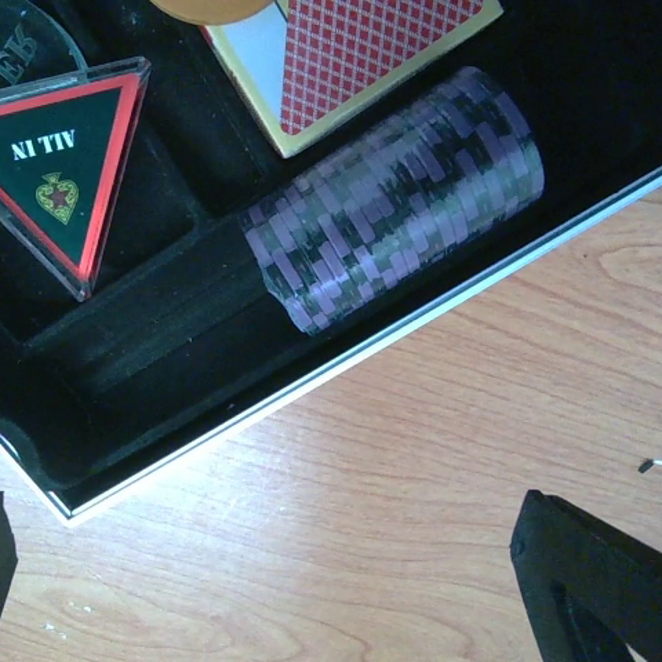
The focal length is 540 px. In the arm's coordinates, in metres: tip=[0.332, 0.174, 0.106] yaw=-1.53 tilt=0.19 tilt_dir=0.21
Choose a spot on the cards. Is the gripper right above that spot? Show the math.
Cards: pixel (368, 55)
Spot straight below the gripper: (273, 389)
Offset right in the picture ≈ 0.024 m
Offset up in the picture ≈ 0.089 m
Picture right, in the arm's axes = (cos(yaw), sin(yaw)) = (cos(-1.53), sin(-1.53)) = (0.041, -0.999)
Picture up, in the arm's axes = (-sin(yaw), cos(yaw)) = (0.999, 0.041)
Move = offset right × picture right + offset up × picture up = 0.024 × (0.041, -0.999) + 0.089 × (0.999, 0.041) = (0.090, -0.020) m
New position = tip + move = (0.332, 0.174) + (0.090, -0.020) = (0.422, 0.154) m
Distance to move = √(0.090² + (-0.020)²) = 0.092 m
Lined up (within 0.02 m)? 0.092 ≥ 0.02, so no
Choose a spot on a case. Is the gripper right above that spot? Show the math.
Case: pixel (364, 335)
Spot straight below the gripper: (273, 389)
Offset right in the picture ≈ 0.026 m
Offset up in the picture ≈ 0.016 m
Picture right, in the arm's axes = (cos(yaw), sin(yaw)) = (cos(-1.53), sin(-1.53)) = (0.041, -0.999)
Picture up, in the arm's axes = (-sin(yaw), cos(yaw)) = (0.999, 0.041)
Move = offset right × picture right + offset up × picture up = 0.026 × (0.041, -0.999) + 0.016 × (0.999, 0.041) = (0.017, -0.025) m
New position = tip + move = (0.332, 0.174) + (0.017, -0.025) = (0.349, 0.149) m
Distance to move = √(0.017² + (-0.025)²) = 0.030 m
Lined up (within 0.02 m)? 0.030 ≥ 0.02, so no
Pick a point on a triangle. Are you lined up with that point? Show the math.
Triangle: pixel (51, 159)
Spot straight below the gripper: (273, 389)
Offset right in the picture ≈ -0.063 m
Offset up in the picture ≈ 0.065 m
Picture right, in the arm's axes = (cos(yaw), sin(yaw)) = (cos(-1.53), sin(-1.53)) = (0.041, -0.999)
Picture up, in the arm's axes = (-sin(yaw), cos(yaw)) = (0.999, 0.041)
Move = offset right × picture right + offset up × picture up = -0.063 × (0.041, -0.999) + 0.065 × (0.999, 0.041) = (0.062, 0.066) m
New position = tip + move = (0.332, 0.174) + (0.062, 0.066) = (0.394, 0.240) m
Distance to move = √(0.062² + 0.066²) = 0.091 m
Lined up (within 0.02 m)? 0.091 ≥ 0.02, so no
